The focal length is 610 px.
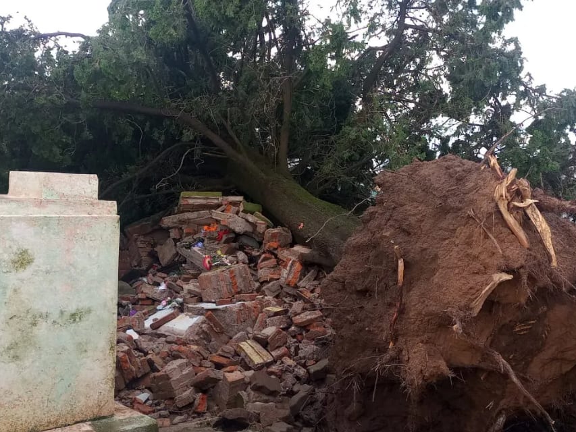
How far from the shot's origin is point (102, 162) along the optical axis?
1248 cm

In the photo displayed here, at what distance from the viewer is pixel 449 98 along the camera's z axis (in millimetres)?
10676

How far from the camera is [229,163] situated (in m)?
12.1

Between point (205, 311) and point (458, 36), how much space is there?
631 cm

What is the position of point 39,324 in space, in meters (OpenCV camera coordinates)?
(-1.82, 0.80, 4.59)

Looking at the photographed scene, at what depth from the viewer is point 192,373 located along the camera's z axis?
22.4 feet

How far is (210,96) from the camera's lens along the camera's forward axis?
36.1 ft

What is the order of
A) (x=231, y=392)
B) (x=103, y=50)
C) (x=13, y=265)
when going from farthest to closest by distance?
(x=103, y=50)
(x=231, y=392)
(x=13, y=265)

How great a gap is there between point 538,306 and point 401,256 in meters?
1.19

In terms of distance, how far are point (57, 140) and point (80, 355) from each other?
21.6 feet

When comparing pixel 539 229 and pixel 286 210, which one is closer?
pixel 539 229

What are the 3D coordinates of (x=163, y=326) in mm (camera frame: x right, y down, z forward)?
(-1612, 1429, 8034)

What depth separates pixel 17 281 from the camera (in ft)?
14.8

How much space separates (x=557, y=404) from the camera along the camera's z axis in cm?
505

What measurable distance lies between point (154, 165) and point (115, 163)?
3.47 feet

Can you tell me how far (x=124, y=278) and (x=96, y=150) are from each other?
3.24 metres

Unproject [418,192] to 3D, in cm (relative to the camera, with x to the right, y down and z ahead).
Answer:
(123, -22, 577)

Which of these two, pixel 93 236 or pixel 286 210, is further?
pixel 286 210

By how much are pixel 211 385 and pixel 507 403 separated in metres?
3.23

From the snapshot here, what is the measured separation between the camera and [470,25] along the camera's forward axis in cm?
1044

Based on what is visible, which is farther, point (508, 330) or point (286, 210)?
point (286, 210)

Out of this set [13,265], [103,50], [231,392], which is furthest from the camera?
[103,50]

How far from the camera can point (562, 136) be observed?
10.8m
